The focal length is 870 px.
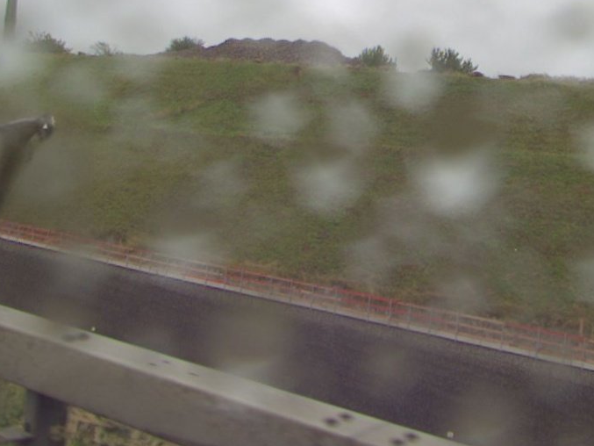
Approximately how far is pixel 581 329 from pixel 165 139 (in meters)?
40.1

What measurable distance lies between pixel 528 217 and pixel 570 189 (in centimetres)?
364

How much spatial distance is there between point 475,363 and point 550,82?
35.0m

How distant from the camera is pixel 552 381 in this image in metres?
41.5

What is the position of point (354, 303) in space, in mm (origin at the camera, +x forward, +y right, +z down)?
(52710, 3599, 4687)

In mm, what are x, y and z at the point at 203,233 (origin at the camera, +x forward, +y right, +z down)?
(3441, -360, 39)

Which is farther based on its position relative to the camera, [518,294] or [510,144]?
[510,144]

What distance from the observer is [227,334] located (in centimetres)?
5528

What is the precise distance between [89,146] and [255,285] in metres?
54.7

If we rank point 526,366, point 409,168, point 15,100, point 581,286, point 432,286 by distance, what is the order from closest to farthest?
point 15,100 < point 526,366 < point 581,286 < point 432,286 < point 409,168

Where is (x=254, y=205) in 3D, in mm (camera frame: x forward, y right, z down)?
(66554, -3134, -1312)

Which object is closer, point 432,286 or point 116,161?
point 116,161

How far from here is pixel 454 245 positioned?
53.6 m

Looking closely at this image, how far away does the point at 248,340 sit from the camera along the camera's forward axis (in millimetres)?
54083

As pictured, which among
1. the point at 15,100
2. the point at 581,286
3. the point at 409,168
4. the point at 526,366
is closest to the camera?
the point at 15,100

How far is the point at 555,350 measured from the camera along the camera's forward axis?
41.5 metres

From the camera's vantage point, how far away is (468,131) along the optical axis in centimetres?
6929

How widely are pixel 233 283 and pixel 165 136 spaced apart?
172ft

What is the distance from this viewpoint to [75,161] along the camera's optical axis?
11.2ft

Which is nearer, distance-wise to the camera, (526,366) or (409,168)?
(526,366)

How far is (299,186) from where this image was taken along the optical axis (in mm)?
66787

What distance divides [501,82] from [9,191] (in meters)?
74.6

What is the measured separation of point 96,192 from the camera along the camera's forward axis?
3.40 m
